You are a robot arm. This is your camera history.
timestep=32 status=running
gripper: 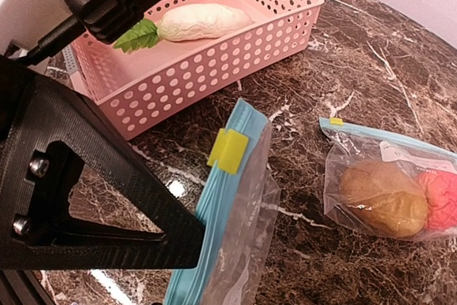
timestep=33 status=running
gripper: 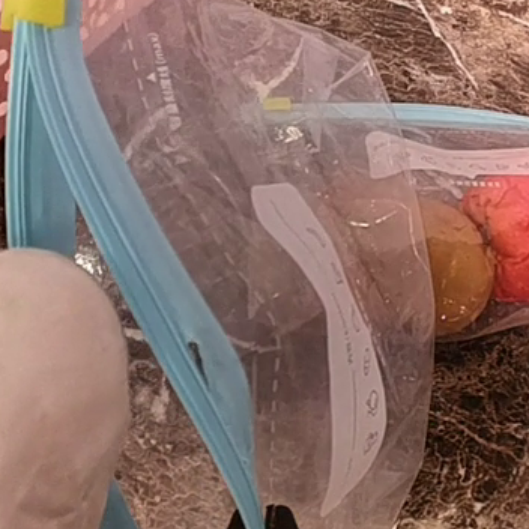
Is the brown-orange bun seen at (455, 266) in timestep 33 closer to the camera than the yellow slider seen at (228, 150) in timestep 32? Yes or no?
no
